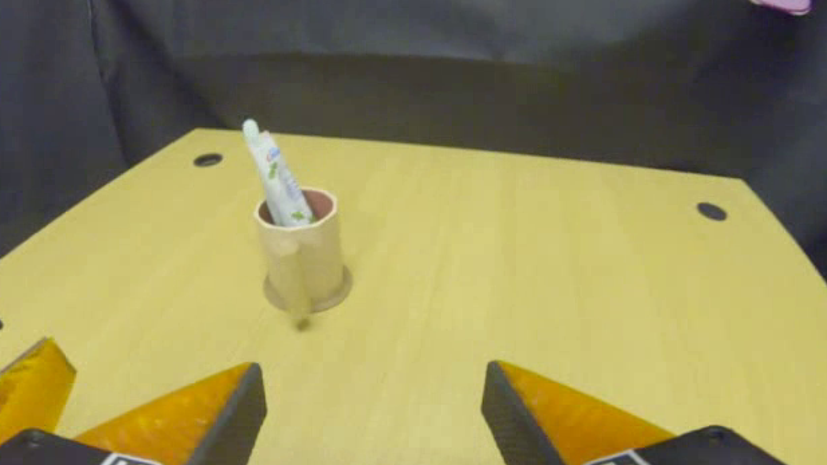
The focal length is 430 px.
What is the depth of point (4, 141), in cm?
60.2
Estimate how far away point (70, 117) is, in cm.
68.6
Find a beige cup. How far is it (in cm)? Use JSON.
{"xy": [308, 282], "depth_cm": 38.7}
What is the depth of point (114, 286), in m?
0.428
